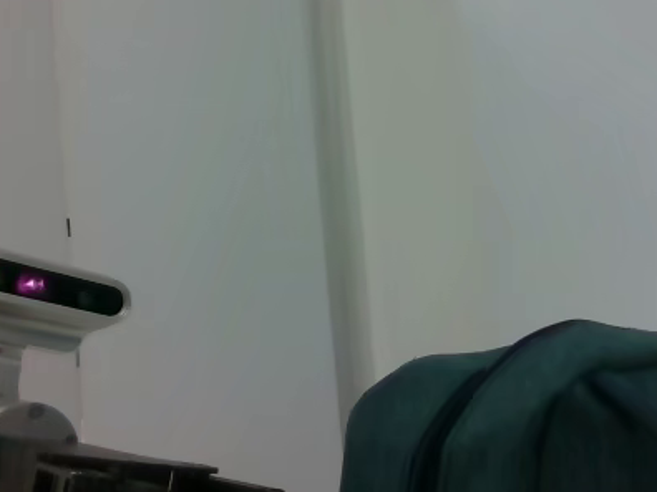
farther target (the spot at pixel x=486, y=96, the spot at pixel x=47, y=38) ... The spot at pixel x=47, y=38
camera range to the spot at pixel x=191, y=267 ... 4.1 feet
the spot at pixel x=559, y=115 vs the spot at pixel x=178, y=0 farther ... The spot at pixel x=178, y=0
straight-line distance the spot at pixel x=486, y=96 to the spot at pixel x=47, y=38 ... 2.0 feet
